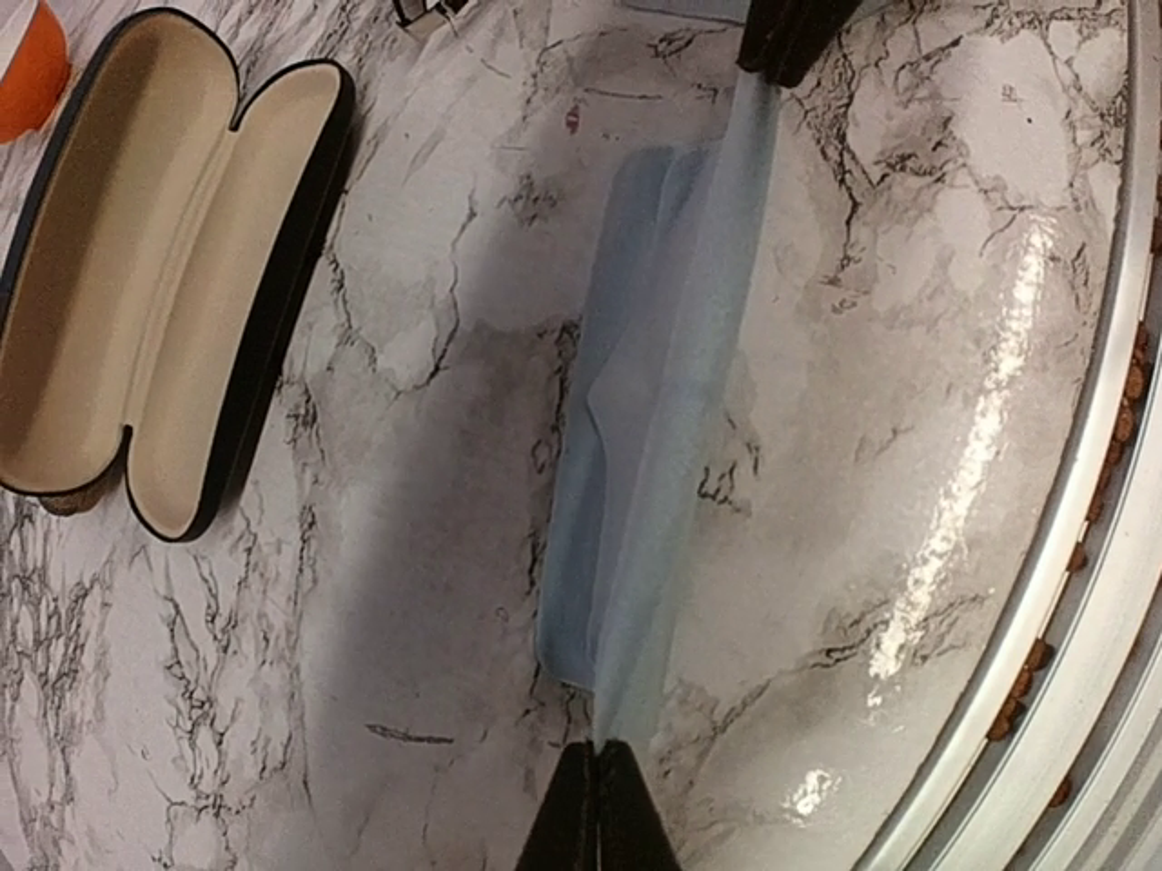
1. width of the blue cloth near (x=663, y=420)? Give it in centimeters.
About 3.4 centimeters.
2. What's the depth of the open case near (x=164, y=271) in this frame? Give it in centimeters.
Somewhere near 16.9 centimeters.
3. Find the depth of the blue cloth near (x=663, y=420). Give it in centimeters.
I'd estimate 13.4 centimeters.
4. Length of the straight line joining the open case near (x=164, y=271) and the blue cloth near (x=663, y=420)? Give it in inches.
approx 6.9 inches
